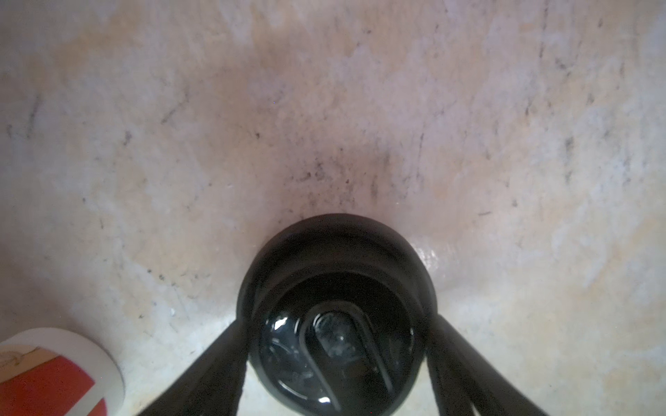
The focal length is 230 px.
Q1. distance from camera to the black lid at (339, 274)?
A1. about 8.3 cm

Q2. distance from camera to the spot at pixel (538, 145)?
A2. about 9.9 cm

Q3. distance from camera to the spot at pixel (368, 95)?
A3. about 9.3 cm

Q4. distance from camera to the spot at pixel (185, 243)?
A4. about 10.4 cm

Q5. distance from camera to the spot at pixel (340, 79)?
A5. about 9.2 cm

